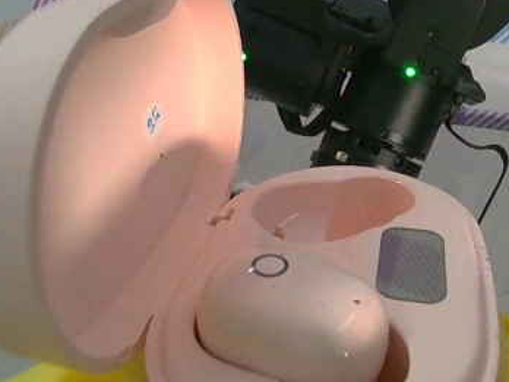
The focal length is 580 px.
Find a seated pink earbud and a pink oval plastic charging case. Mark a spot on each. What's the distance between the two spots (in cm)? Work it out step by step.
Seated pink earbud: at (285, 315), depth: about 5.7 cm
Pink oval plastic charging case: at (94, 220), depth: about 6.7 cm
Offset in the image plane: about 2.4 cm
Depth offset = 6.7 - 5.7 = 1.0 cm
Straight-line distance = sqrt(offset in the image plane^2 + depth offset^2) = sqrt(2.4^2 + 1.0^2) = 2.6 cm
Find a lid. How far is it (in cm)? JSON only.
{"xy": [101, 130], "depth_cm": 7.0}
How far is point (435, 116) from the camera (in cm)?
29.1
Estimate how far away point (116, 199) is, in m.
0.073
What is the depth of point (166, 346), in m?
0.060
